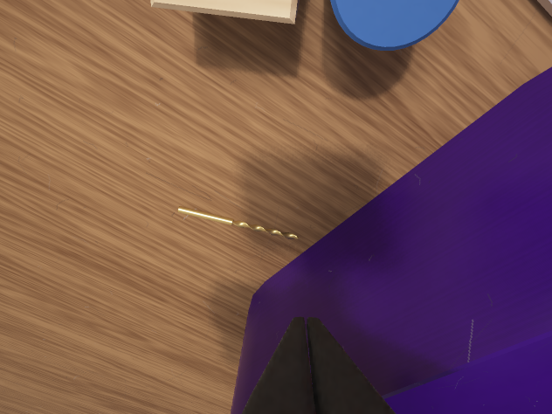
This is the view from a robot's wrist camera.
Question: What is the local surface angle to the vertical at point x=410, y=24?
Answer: 90 degrees

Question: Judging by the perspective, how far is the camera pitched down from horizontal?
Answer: 53 degrees

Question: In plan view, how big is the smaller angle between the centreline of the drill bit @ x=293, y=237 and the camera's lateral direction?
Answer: 14 degrees

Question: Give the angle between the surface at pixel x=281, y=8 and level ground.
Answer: 0 degrees

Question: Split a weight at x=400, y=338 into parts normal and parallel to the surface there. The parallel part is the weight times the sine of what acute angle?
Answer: 90 degrees

